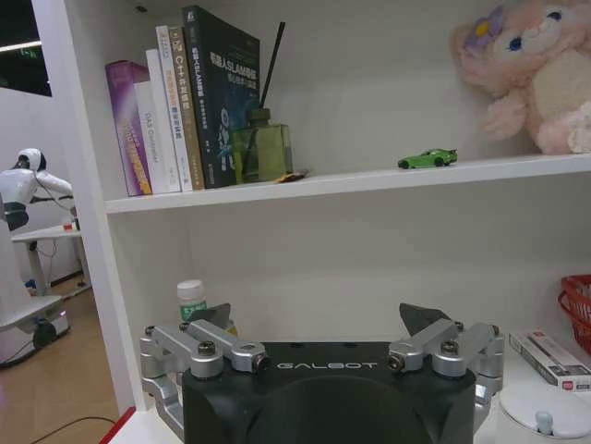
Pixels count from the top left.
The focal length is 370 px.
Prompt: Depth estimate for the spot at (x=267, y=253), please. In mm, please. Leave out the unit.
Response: 754

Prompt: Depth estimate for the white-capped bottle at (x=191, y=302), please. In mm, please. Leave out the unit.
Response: 555

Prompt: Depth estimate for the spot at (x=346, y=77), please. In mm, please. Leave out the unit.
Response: 662

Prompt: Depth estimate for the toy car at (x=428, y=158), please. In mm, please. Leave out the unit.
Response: 505

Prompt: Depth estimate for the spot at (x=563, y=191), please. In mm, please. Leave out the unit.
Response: 641

